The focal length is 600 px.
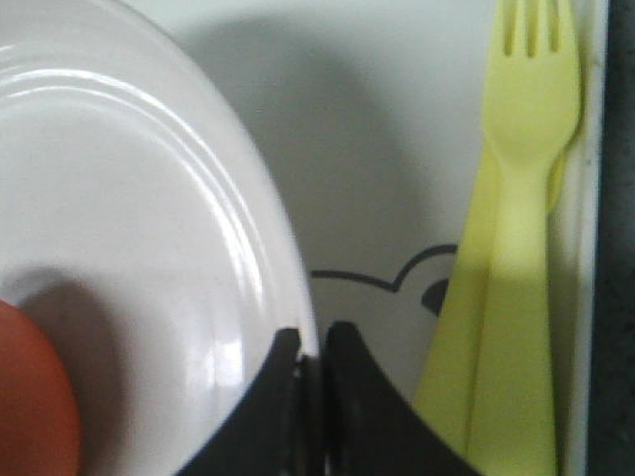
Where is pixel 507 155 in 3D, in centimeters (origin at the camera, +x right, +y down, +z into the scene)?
(5.2, -2.3, 16.6)

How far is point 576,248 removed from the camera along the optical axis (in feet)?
0.510

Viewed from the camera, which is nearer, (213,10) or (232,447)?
(232,447)

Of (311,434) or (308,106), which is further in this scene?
(308,106)

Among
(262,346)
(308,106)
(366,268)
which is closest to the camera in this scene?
(262,346)

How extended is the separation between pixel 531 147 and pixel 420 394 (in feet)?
0.242

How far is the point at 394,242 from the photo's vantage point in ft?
0.614

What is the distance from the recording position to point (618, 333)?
0.526 ft

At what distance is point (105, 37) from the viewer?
5.83 inches

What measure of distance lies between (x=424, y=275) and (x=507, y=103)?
55 mm

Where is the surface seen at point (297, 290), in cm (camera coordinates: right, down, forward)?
(-0.4, 1.0, 12.1)

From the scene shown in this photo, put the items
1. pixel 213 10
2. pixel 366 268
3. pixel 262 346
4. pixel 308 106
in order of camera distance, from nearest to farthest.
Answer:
pixel 262 346, pixel 366 268, pixel 308 106, pixel 213 10

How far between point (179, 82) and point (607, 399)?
0.133 metres

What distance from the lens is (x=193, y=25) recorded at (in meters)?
0.240

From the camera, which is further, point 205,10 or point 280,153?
point 205,10

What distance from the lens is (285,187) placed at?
207mm

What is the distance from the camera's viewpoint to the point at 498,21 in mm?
176

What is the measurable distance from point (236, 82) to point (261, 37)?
0.064ft

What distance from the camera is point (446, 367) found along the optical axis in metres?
0.167

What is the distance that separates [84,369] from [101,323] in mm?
14

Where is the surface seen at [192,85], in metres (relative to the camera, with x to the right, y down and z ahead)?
(-0.030, -0.036, 0.142)

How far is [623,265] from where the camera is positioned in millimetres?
162

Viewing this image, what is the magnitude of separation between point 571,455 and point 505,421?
0.016 metres
